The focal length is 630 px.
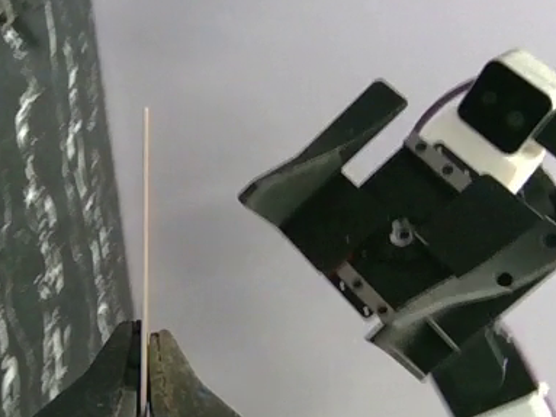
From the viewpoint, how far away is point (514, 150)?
352 mm

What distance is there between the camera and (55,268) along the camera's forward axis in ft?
1.605

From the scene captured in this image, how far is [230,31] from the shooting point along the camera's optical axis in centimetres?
70.5

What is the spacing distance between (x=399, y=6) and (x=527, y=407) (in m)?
0.431

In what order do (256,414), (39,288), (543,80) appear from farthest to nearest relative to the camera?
1. (256,414)
2. (39,288)
3. (543,80)

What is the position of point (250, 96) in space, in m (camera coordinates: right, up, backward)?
(-0.034, 0.123, -0.717)

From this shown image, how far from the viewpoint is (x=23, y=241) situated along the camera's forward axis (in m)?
0.433

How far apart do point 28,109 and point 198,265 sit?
1.104 feet

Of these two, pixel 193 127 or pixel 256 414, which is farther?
pixel 256 414

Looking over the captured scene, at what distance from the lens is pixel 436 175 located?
1.164ft

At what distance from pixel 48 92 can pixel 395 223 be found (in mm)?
320

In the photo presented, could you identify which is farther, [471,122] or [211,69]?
[211,69]

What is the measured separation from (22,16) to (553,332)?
0.650m

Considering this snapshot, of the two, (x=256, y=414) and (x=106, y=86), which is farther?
(x=256, y=414)

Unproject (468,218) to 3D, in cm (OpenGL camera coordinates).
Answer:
(8.8, -0.6, -32.2)

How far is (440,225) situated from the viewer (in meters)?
0.324

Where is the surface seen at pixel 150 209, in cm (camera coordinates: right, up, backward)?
(-15.3, -0.1, -74.1)

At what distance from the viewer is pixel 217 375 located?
78.8 centimetres

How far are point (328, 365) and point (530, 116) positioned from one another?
1.631ft

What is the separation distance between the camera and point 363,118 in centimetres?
35.4

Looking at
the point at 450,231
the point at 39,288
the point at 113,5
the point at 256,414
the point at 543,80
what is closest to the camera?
the point at 450,231

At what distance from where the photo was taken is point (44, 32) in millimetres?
517

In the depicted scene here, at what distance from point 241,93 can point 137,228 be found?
0.197 meters
